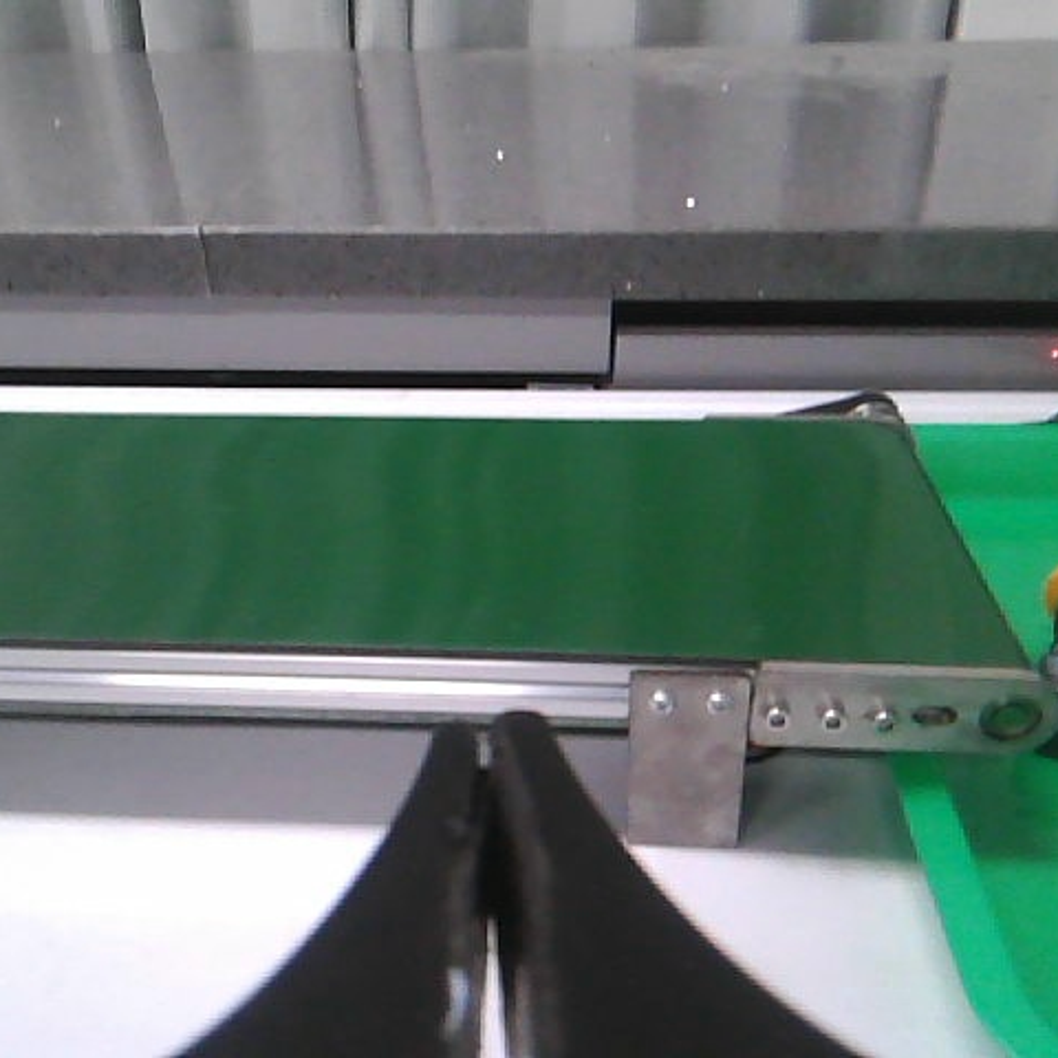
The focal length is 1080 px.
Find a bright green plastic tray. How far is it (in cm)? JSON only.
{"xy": [1056, 865], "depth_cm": 32.2}
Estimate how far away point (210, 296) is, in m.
0.597
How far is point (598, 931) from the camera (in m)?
0.074
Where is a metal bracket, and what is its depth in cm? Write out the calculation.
Pixel: (691, 717)
Opposite edges: (631, 758), (743, 758)
Apparent size = 743 - 631 = 112 px
Actual size: about 3.2 cm
Depth = focal length * actual size / apparent size = 1080 * 3.2 / 112 = 30.9 cm
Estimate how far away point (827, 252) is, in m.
0.551
